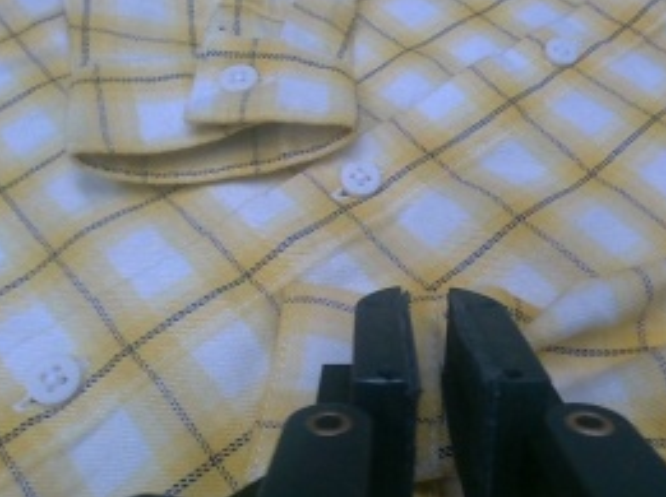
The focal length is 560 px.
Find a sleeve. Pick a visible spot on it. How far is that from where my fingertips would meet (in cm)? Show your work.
Where the fingertips would meet: pixel (420, 332), depth ~ 11.2 cm
Sleeve: pixel (213, 77), depth ~ 14.6 cm
Forward = object depth - fingertip depth = 14.6 - 11.2 = 3.4 cm
Right of the fingertips ~ -5.2 cm
Down from the fingertips ~ -6.5 cm
Distance = sqrt(forward**2 + right**2 + down**2) = sqrt(3.4**2 + (-5.2)**2 + (-6.5)**2) = 9.0 cm
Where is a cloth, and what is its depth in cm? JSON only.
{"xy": [100, 212], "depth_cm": 13.7}
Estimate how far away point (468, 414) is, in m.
0.080
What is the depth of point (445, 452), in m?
0.089
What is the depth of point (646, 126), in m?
0.159
